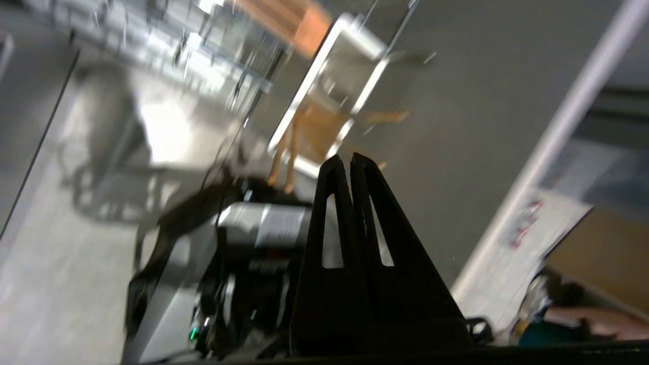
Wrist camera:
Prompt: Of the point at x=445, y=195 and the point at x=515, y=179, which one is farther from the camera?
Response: The point at x=445, y=195

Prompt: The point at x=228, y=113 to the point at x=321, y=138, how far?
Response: 60.1 centimeters

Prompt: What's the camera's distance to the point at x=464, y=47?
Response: 31.0 centimeters

